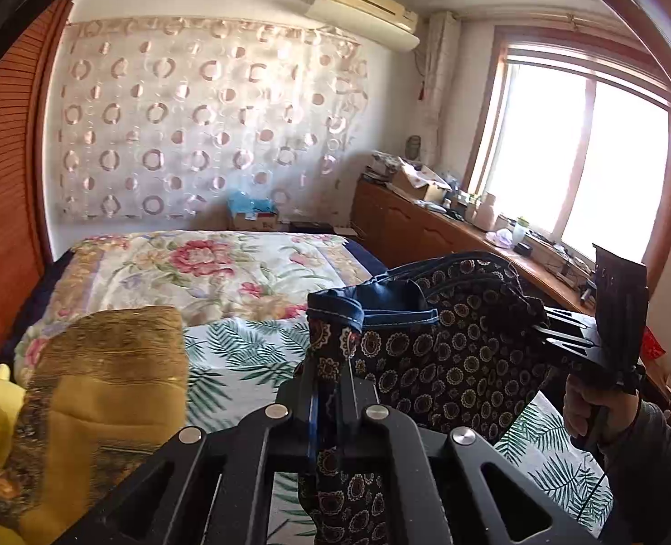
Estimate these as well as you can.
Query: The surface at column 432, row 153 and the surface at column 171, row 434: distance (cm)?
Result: Estimated: 224.3cm.
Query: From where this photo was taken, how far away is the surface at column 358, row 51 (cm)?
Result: 160.9cm.
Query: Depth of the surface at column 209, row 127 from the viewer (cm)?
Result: Close to 149.4cm.
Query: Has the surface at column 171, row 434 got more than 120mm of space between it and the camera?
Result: Yes
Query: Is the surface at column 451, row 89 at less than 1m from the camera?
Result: No
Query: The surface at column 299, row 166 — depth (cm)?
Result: The depth is 190.7cm.
